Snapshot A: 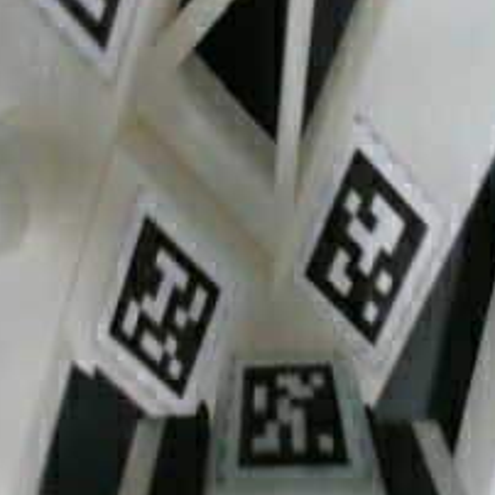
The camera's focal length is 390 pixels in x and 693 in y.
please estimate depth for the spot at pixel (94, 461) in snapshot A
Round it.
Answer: 0.23 m
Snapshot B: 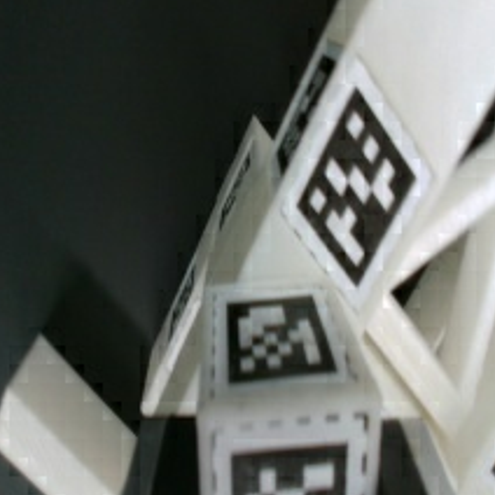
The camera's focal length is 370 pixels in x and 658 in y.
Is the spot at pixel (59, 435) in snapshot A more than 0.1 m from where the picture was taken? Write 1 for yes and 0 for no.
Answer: 1
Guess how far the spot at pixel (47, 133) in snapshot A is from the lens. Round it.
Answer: 0.09 m
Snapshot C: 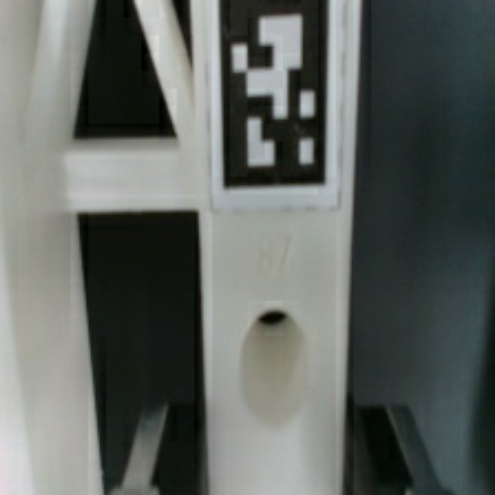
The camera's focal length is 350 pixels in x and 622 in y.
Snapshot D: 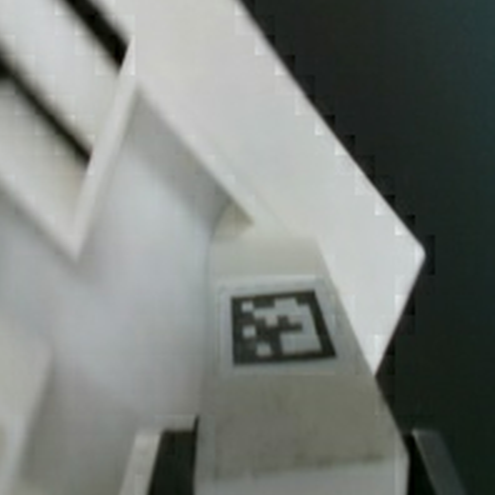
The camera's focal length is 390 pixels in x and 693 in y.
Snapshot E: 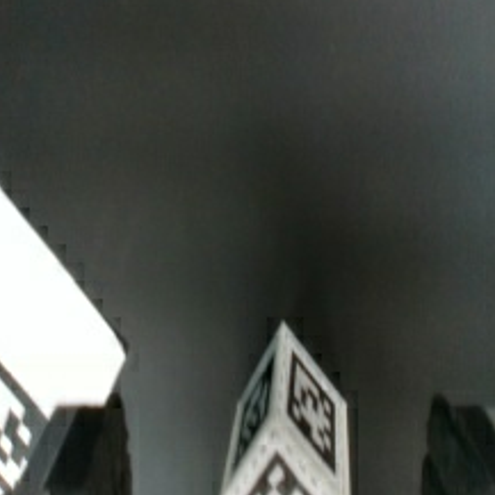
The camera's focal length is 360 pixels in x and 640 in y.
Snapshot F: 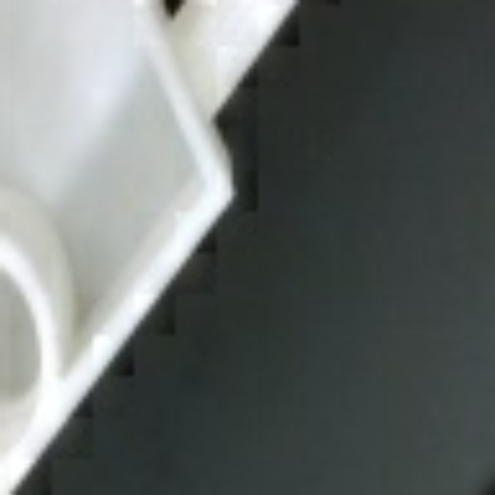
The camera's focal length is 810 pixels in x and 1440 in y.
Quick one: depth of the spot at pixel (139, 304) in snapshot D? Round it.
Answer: 0.14 m
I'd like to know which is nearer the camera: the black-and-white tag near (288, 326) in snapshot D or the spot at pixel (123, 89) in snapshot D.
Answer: the black-and-white tag near (288, 326) in snapshot D
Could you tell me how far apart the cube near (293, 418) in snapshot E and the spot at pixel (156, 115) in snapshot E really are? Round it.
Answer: 0.07 m
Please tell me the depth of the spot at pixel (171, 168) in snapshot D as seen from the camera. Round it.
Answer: 0.14 m
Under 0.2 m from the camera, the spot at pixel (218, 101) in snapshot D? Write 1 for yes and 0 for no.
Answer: 1
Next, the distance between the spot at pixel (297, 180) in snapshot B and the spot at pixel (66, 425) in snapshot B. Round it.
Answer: 0.14 m
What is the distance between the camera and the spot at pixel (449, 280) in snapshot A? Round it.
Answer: 0.19 m
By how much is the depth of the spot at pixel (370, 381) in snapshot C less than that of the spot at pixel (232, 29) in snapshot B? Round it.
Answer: 0.06 m
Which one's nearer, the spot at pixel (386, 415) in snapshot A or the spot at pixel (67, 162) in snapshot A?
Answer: the spot at pixel (67, 162) in snapshot A
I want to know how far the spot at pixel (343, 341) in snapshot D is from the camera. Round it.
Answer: 0.08 m
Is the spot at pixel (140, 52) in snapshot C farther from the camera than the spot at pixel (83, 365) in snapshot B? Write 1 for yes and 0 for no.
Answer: 0
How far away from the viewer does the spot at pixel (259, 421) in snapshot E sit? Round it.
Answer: 0.12 m
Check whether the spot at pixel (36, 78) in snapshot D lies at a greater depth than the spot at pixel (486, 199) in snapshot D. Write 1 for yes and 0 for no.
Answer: 0
